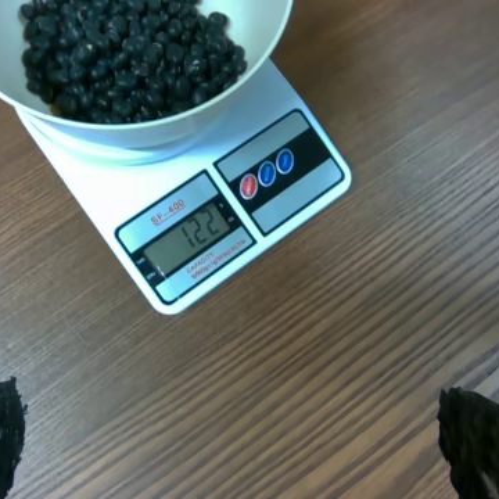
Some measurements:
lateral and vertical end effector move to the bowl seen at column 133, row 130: Left 1.9 in, then up 1.3 in
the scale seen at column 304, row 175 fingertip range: 8.3 in
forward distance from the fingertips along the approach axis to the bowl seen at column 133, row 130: 5.1 in
